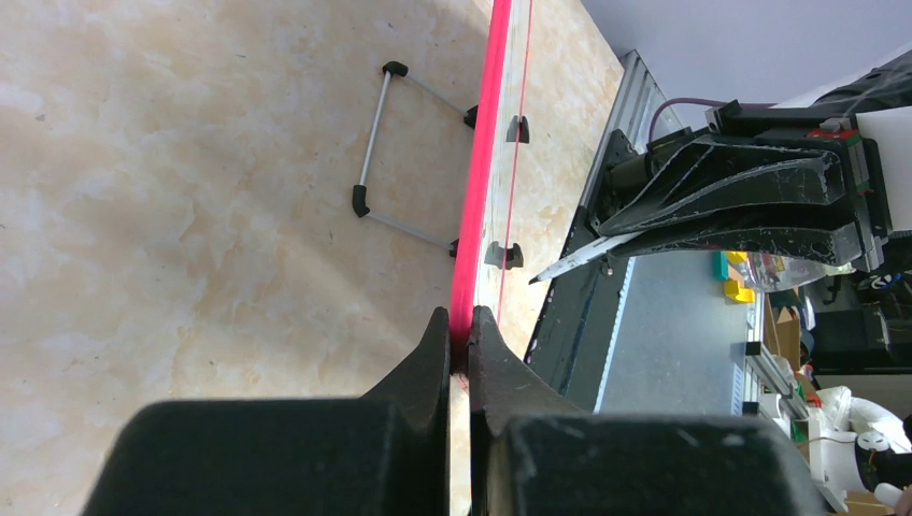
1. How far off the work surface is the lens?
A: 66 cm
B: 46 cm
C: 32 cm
C
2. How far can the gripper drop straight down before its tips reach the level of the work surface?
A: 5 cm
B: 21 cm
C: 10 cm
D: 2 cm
B
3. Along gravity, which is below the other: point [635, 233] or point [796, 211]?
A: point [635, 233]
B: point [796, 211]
A
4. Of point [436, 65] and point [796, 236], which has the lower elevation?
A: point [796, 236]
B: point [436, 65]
B
